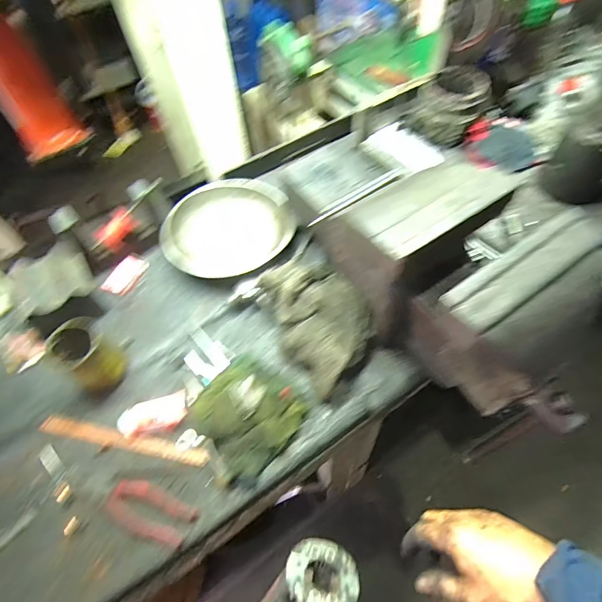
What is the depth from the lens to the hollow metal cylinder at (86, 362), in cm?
58.7
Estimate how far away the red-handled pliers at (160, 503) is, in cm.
51.6
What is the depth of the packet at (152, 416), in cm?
57.9
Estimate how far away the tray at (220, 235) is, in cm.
74.1
